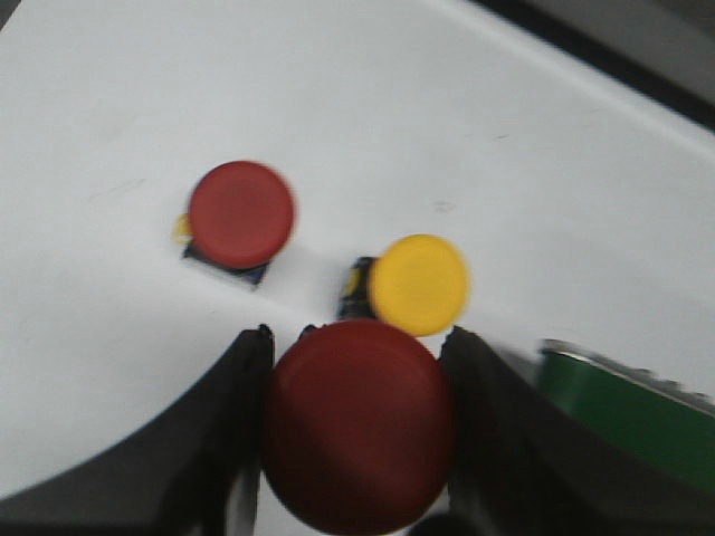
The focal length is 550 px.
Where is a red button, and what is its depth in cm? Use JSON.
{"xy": [359, 424], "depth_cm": 10.3}
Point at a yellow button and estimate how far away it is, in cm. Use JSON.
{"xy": [418, 287], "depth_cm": 20.0}
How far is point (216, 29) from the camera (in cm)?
28.2
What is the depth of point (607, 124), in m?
0.323
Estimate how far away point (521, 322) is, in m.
0.289
